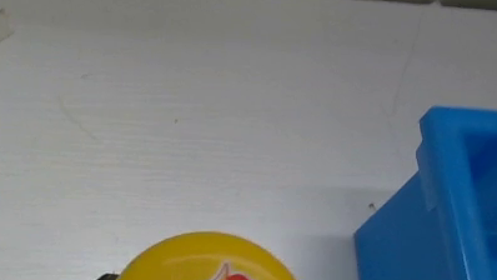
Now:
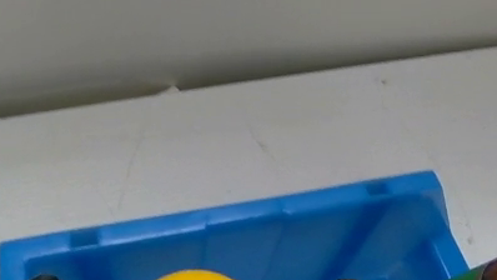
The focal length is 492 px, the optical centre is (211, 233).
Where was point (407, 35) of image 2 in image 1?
out of view
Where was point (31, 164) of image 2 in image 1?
[305, 47]
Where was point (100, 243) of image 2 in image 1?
out of view
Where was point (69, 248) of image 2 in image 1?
out of view
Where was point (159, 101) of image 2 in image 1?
[429, 13]
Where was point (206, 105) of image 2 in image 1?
[476, 28]
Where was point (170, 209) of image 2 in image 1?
hidden
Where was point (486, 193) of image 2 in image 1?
out of view
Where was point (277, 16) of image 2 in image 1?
out of view
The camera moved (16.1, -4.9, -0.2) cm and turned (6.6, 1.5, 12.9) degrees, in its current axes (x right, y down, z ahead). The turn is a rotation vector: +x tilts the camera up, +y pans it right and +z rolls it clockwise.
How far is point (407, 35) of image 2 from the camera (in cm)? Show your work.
In image 1: out of view, so can't triangulate
Depth by eye ≈ 43.7 cm
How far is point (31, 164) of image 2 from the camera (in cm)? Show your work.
In image 1: (305, 47)
Lens distortion: small
Without the rotation = (305, 47) rotated by (-6.6, -1.5, -12.9) degrees = (253, 95)
Shift in x = 253 − 31 = 222 px
Pixels from centre = 253 − 211 = 42 px
Depth = (focal length × move right − pixels from centre × move ahead) / shift = (492 × 16.1 − 42 × (-0.2)) / 222 = (7921.2 − (-8.4)) / 222 = 7929.6 / 222 = 35.7 cm
